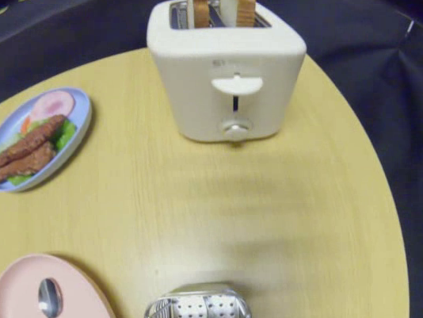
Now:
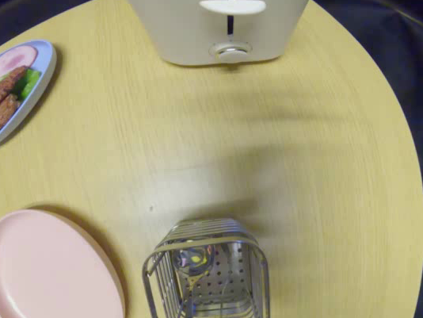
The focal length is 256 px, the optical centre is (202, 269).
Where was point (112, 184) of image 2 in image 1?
[125, 245]
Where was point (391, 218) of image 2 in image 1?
[375, 281]
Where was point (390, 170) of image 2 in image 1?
[373, 236]
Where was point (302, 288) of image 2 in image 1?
out of view
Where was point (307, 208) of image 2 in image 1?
[295, 276]
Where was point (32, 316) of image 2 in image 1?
out of view
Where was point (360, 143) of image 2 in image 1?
[345, 213]
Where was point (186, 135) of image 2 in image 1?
[193, 207]
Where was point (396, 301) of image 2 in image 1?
out of view
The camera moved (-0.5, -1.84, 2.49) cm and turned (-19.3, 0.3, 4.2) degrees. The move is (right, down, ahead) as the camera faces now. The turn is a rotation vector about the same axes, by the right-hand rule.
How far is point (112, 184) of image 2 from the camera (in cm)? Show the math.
Match in image 1: (125, 245)
Lens distortion: too large to triangulate
Depth by eye ≈ 21.9 cm
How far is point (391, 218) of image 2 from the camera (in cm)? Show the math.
Match in image 1: (375, 281)
Lens distortion: too large to triangulate
Depth by eye ≈ 21.2 cm
